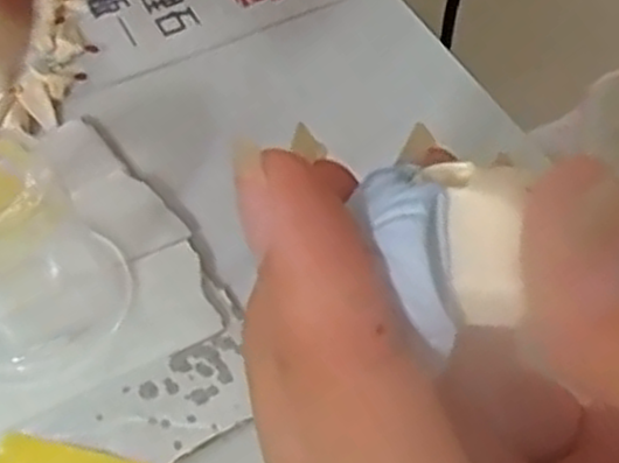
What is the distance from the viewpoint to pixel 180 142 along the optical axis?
0.680 feet

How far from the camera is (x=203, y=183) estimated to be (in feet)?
0.65

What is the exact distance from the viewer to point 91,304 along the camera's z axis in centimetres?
17.4

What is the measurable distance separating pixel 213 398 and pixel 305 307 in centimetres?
8.3

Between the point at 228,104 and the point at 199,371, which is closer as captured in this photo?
the point at 199,371

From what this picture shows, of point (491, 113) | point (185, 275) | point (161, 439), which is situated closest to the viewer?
point (161, 439)

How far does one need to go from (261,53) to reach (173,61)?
0.02 metres

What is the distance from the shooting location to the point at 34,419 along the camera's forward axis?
159mm

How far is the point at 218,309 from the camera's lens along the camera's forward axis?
176mm

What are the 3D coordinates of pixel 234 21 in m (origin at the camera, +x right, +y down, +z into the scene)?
(-0.019, -0.054, 0.234)

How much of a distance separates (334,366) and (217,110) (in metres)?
0.14

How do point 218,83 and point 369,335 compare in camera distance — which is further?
point 218,83

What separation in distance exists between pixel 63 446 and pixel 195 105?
0.300ft

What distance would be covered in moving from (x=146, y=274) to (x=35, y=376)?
0.098 feet

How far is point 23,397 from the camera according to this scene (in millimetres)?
162

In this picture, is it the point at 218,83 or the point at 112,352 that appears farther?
the point at 218,83

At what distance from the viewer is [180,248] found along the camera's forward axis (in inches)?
7.25

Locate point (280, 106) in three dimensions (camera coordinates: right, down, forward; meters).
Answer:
(-0.007, -0.029, 0.214)

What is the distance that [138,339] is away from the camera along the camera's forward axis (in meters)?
0.17

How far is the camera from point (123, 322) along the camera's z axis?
17.2 centimetres

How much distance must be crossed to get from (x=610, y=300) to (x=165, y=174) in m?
0.12

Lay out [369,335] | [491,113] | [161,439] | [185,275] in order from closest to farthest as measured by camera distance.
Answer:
[369,335]
[161,439]
[185,275]
[491,113]

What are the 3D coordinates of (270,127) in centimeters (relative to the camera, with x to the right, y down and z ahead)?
(-0.9, -2.4, 21.0)
